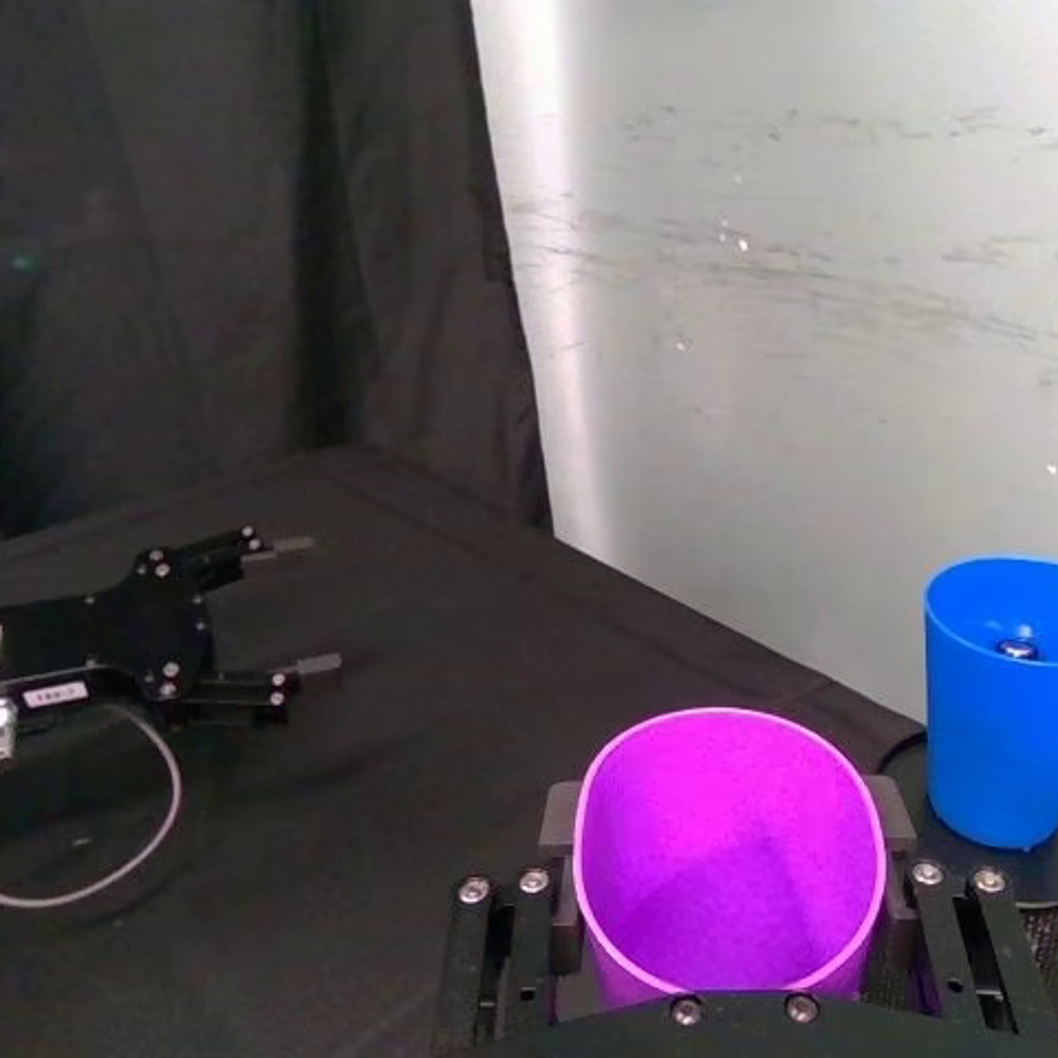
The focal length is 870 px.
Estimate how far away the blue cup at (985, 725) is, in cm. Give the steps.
Physical size ≈ 9.4 cm
Edge pixels: (945, 820), (1054, 563)
Apparent size = sqrt((1054 - 945)^2 + (820 - 563)^2) = 279 px
Depth = focal length * physical size / apparent size = 870 * 9.4 / 279 = 29.3 cm
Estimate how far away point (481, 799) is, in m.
0.441
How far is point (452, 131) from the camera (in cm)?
85.8
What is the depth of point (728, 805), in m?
0.167
